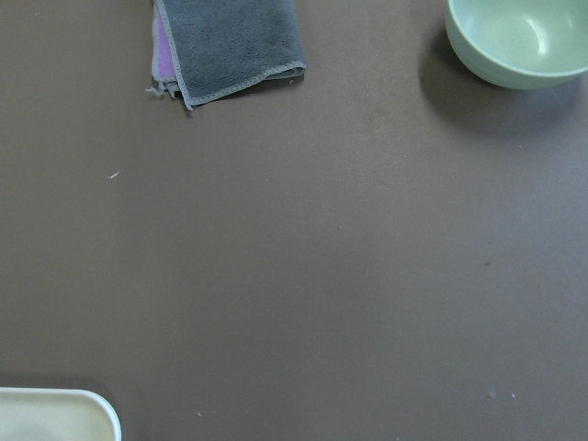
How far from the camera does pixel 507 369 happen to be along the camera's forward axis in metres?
0.304

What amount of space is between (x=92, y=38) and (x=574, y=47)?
40.7 centimetres

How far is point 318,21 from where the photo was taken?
378mm

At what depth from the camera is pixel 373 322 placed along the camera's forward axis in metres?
0.315

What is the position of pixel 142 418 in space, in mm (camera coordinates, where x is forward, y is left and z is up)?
(304, 109, -143)

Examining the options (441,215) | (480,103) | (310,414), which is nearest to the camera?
(310,414)

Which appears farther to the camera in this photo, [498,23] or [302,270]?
[498,23]

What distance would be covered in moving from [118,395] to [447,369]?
0.784 ft

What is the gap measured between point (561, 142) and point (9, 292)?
1.488 ft

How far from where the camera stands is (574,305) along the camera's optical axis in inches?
12.32

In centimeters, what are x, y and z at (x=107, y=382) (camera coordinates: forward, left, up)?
(31.1, 13.7, -12.0)

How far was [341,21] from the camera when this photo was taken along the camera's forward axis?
37.7 cm

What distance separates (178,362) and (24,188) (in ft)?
0.632

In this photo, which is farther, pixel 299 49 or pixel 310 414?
pixel 299 49

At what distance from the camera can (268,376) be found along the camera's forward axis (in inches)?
12.16

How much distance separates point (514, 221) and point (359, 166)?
12.6 centimetres

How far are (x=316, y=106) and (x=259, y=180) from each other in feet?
0.264

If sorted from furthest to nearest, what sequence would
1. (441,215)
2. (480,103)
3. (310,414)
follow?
(480,103)
(441,215)
(310,414)

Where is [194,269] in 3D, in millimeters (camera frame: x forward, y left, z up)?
(329, 78, -39)

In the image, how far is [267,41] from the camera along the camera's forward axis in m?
0.362

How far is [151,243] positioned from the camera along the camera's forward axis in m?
0.335

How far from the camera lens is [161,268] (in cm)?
33.0

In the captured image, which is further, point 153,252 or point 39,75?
point 39,75
